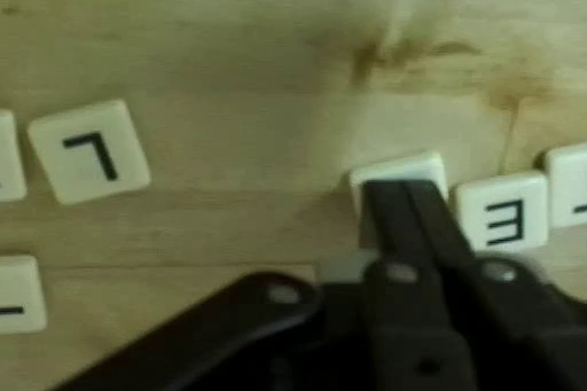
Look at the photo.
(1) Set the gripper width for the tile at (x=87, y=146): how wide is it (inches)?
Solution: around 0.7 inches
(2) Tell me the distance from the viewpoint to the tile at (x=87, y=146). (Unit: inches)
Solution: around 6.3 inches
